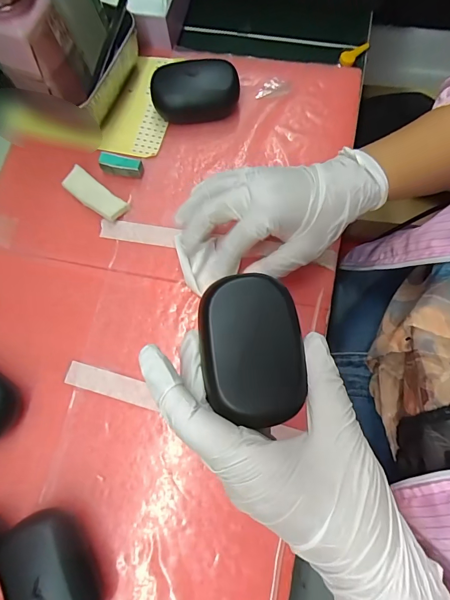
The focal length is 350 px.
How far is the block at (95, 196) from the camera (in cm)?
33.9
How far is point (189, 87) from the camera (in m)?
0.33
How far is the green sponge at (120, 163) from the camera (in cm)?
34.2
